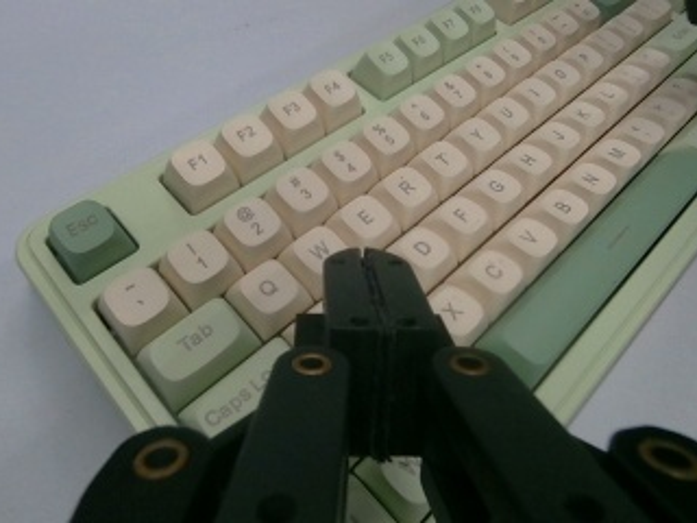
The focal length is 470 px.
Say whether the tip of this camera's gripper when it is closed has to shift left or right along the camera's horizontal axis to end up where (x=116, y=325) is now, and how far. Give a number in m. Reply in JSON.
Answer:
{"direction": "left", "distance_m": 0.060}

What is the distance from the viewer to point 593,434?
5.70 inches

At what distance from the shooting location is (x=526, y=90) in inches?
7.42

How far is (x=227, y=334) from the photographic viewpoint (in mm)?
118

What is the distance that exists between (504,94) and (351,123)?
2.56 inches

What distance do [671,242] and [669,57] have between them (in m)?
0.101

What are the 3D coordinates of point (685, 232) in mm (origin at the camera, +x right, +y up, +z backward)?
(111, 10, -165)

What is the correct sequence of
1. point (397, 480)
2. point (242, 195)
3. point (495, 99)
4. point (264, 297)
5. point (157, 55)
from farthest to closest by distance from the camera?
point (157, 55) → point (495, 99) → point (242, 195) → point (264, 297) → point (397, 480)

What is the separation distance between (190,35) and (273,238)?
170 mm

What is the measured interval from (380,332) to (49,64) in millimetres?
239

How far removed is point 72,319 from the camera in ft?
0.395

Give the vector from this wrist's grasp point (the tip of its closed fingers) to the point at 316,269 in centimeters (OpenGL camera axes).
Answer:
(-1.0, 0.5, -1.9)

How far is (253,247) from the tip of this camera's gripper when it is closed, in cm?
3.5

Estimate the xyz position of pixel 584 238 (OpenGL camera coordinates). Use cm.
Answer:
(7.4, 0.7, -15.5)

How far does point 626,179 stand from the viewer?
0.562ft

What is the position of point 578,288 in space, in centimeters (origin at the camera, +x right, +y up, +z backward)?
(6.6, -0.8, -14.1)

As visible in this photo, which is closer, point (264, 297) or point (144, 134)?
point (264, 297)

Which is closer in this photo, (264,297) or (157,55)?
(264,297)

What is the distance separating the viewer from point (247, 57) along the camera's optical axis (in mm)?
238

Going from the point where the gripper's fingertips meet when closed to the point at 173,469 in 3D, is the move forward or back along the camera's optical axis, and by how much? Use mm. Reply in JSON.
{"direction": "back", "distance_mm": 59}

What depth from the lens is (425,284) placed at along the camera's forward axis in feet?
0.453

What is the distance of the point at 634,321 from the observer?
0.144m

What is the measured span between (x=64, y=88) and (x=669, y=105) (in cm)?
26.1

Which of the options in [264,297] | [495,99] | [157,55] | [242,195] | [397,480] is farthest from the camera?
[157,55]

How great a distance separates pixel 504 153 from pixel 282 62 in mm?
125

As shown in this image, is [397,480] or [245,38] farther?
[245,38]

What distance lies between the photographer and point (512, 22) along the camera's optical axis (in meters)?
0.222
